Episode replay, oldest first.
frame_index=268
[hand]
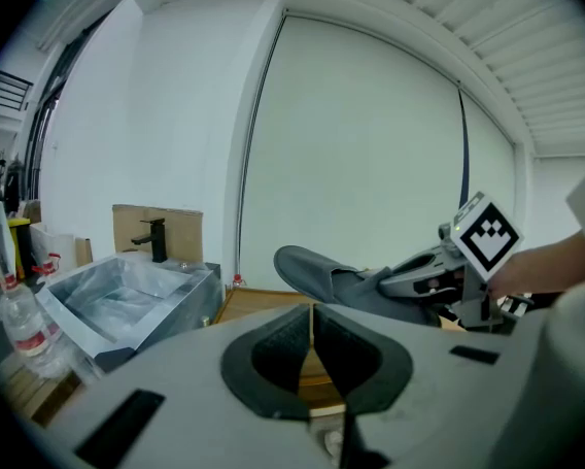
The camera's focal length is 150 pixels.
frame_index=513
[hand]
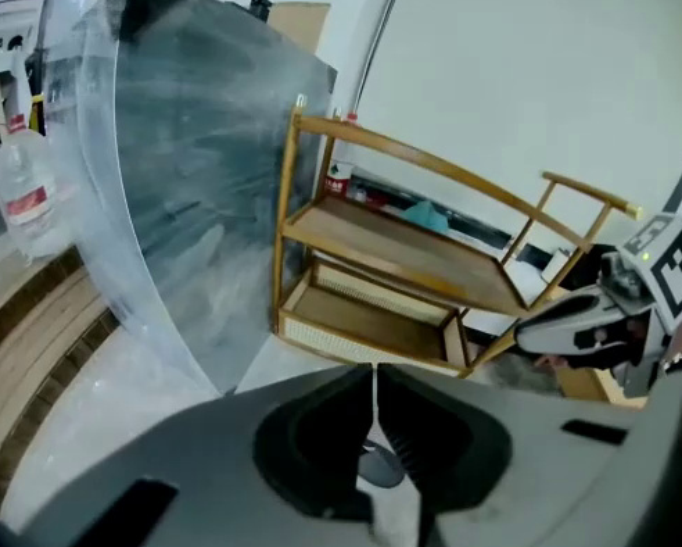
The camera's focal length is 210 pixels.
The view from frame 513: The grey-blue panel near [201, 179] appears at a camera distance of 244mm.
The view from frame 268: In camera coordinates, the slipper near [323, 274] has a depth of 253mm.
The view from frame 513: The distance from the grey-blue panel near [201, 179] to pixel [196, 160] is 29mm.
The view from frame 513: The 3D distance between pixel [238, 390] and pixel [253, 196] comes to 562mm.
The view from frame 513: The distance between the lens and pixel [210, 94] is 182mm.
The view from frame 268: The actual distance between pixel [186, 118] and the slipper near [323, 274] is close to 848mm.
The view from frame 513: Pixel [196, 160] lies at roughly 220mm from the camera.
